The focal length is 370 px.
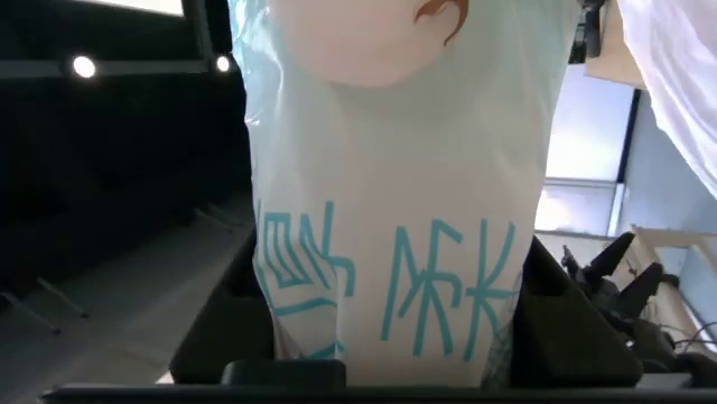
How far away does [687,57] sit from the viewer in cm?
23.9

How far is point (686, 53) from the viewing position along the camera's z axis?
240 mm

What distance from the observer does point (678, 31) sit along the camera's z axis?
0.801 feet

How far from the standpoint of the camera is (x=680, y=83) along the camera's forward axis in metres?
0.237

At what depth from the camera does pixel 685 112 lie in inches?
9.19

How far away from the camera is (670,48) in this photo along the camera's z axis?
9.66 inches

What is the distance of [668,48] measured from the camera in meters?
0.246
